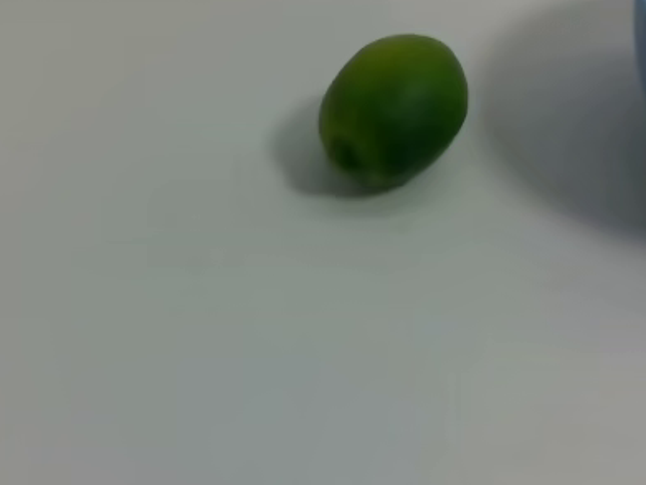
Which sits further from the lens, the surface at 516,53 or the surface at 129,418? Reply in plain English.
The surface at 516,53.
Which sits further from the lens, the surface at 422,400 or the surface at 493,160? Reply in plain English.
The surface at 493,160.
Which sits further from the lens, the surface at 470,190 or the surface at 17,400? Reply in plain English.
The surface at 470,190.
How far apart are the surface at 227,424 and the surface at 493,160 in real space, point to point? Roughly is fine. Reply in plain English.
About 0.20m, straight-line.
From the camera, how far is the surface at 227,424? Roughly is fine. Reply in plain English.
I'd estimate 0.39m.
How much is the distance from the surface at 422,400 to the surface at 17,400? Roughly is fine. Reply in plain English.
Roughly 0.16m in a straight line.
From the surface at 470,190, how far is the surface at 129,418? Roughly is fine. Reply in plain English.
Somewhere around 0.20m.
